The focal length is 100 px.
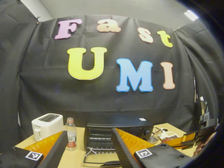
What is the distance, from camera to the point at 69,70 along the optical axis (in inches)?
28.54

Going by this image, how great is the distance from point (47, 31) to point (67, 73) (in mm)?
695

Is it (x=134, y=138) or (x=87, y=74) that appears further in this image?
(x=87, y=74)

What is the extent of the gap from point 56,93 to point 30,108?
1.090 ft

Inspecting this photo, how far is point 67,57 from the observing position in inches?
29.26

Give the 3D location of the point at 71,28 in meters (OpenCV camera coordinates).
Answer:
(-0.397, -0.728, 0.826)

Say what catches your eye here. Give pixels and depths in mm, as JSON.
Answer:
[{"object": "small bottle", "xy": [71, 134], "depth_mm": 361}, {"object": "black electric oven", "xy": [120, 122], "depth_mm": 454}, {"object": "white toaster", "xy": [46, 126], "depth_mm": 346}]

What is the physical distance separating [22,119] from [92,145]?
80.3cm

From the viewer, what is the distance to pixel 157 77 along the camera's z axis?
0.881 m

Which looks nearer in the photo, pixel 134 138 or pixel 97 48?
pixel 134 138

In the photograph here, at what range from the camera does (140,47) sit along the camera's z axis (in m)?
0.904

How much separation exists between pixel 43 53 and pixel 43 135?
31.93 inches

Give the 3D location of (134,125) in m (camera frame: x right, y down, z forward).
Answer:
(0.122, 0.219, 0.412)

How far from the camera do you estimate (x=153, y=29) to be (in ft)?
3.289

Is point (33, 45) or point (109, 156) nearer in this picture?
point (109, 156)

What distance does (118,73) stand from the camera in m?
0.814

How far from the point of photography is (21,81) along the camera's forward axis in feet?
1.930

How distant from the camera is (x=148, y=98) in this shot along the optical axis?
0.826m
